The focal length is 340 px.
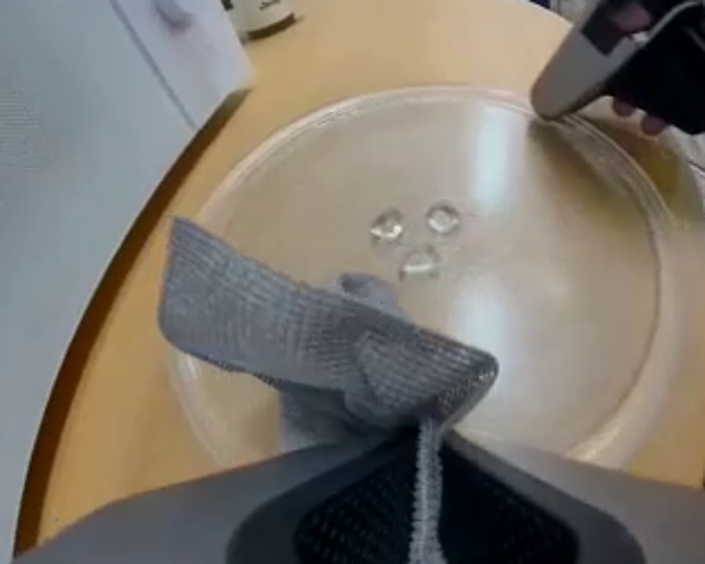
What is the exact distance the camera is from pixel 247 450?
13.6 centimetres

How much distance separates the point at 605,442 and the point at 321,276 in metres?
0.143

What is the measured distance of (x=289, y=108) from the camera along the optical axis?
0.868 ft

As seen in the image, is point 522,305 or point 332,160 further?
point 332,160

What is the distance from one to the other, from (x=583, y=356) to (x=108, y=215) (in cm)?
27.0

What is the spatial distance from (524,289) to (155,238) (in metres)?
0.239

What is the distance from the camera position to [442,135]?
0.193 meters

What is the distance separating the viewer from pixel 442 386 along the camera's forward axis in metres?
0.101

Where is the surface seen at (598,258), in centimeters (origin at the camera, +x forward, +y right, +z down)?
(12.7, 11.1, -1.0)

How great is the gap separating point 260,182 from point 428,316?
0.486ft

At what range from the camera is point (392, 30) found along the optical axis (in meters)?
0.301

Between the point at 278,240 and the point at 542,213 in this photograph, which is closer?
the point at 542,213

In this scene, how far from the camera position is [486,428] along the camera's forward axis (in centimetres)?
11.3

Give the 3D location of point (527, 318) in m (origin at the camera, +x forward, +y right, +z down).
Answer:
(0.127, 0.072, 0.016)

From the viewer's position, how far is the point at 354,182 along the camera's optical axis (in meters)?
0.194

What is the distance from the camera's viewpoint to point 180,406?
0.518ft

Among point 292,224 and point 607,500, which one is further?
point 292,224

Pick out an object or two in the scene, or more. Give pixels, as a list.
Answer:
- grey mesh cloth (305, 339)
- glass turntable plate (531, 278)
